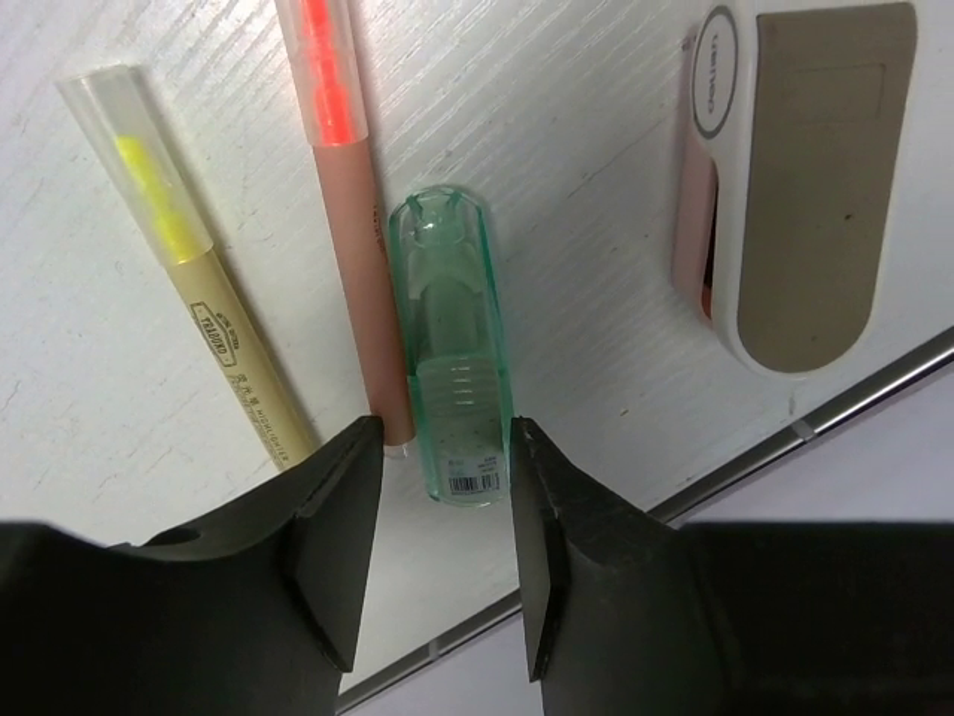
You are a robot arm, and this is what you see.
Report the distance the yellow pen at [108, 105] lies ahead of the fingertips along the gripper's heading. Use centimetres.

2.8 cm

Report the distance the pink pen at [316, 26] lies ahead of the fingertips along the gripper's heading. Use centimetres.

3.6 cm

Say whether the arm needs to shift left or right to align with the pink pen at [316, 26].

left

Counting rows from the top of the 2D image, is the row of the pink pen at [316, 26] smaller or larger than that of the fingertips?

smaller

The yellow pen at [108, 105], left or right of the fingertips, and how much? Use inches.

2.5 in left

